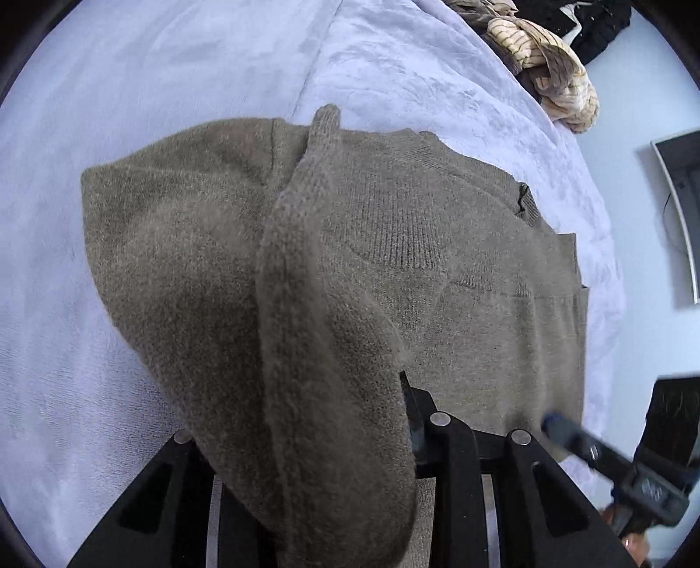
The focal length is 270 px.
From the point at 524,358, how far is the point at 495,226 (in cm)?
10.9

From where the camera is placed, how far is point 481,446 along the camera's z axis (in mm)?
68

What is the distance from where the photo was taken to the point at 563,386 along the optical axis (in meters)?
0.209

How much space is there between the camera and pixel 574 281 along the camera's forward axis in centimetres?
23.8

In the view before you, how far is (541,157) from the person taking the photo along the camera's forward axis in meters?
0.237

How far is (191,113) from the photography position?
0.106 meters

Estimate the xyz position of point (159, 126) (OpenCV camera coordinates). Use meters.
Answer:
(-0.105, -0.092, 0.097)

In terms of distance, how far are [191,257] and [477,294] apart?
15.9 cm

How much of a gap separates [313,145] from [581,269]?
14.59 inches

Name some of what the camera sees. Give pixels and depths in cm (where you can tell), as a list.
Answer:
- sweater (437,261): 14.0 cm
- bed (109,109)

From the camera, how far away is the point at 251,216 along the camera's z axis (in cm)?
10.8

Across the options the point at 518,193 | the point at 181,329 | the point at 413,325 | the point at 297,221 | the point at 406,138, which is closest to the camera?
the point at 181,329

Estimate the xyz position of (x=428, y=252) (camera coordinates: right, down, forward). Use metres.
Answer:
(0.041, -0.023, 0.138)

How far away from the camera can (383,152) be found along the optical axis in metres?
0.150

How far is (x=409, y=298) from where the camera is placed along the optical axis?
0.129 metres

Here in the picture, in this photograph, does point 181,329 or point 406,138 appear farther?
point 406,138

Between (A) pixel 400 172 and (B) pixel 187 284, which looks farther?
(A) pixel 400 172

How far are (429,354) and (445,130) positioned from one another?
0.175 meters
